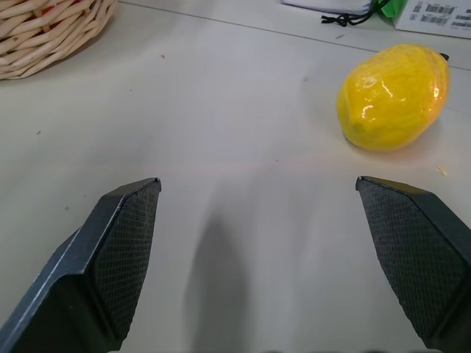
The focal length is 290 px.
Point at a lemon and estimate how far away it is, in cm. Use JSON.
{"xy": [393, 95], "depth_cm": 15.0}
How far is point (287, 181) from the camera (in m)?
0.156
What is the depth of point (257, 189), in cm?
15.1
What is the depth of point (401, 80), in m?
0.151
